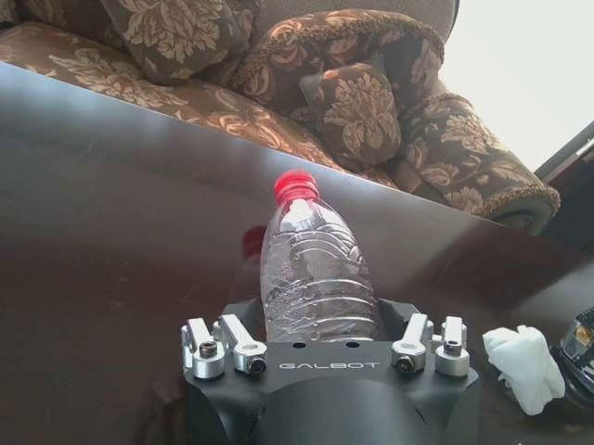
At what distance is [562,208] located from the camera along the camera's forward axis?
6.510 feet

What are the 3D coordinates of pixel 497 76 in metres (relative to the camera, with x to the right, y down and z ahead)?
(1.047, -0.798, 1.918)

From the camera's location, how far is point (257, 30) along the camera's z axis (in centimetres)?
129.1

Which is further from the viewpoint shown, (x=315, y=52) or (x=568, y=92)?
(x=568, y=92)

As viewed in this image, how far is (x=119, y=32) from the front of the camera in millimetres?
996

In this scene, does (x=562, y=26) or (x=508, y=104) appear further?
(x=508, y=104)

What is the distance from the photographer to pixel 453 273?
14.53 inches

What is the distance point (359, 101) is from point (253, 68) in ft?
1.256

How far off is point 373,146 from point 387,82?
0.801 feet

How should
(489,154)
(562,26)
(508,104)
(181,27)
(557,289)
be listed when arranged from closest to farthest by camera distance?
1. (557,289)
2. (181,27)
3. (489,154)
4. (562,26)
5. (508,104)

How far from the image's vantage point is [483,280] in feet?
1.279

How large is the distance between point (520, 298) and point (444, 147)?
101.4cm

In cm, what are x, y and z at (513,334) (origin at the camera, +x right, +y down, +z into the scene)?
(16.8, 8.4, 28.6)

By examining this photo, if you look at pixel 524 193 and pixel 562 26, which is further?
pixel 562 26

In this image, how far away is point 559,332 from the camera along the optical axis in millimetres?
398

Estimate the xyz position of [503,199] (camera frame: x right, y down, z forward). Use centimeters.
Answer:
(62.0, -8.4, 110.7)

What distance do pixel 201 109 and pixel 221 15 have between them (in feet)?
0.945

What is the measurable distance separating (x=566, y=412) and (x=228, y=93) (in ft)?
3.992

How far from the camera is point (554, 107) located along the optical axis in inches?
77.56

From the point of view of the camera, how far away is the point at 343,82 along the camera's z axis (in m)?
1.250

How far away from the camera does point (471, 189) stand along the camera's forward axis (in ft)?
3.851

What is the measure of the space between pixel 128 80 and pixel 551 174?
1987 mm

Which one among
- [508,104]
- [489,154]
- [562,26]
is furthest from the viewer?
[508,104]
